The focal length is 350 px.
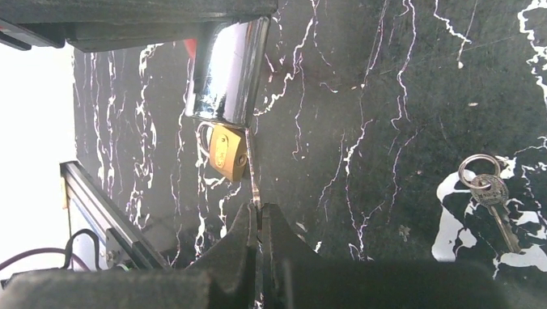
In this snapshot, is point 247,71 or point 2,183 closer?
point 247,71

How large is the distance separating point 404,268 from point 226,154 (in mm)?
231

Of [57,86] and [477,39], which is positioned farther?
[57,86]

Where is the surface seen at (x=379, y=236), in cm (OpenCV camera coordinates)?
(5.8, 4.5, 18.9)

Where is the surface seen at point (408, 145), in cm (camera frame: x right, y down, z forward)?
(6.6, -0.4, 17.2)

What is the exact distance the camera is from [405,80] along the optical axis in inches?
6.68

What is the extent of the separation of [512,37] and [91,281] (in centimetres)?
16.2

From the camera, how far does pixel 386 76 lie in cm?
17.6

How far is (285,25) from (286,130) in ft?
0.214

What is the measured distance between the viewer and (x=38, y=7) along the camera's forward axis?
91 mm

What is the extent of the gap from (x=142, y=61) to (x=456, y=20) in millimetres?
304

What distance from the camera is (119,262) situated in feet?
1.543

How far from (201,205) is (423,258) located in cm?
20.0

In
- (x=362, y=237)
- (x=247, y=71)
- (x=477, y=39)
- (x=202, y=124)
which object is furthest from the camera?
(x=202, y=124)

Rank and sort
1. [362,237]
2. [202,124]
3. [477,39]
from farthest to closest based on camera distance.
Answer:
[202,124] > [362,237] > [477,39]

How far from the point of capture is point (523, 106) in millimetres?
137

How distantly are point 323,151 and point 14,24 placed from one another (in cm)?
15.6

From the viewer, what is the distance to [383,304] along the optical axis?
31 millimetres

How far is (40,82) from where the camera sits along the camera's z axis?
1.876 feet

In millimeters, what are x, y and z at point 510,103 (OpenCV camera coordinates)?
(94, -20, 140)

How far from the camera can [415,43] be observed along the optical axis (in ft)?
0.539

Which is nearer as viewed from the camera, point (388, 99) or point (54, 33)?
point (54, 33)

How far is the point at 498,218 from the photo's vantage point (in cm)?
14.7
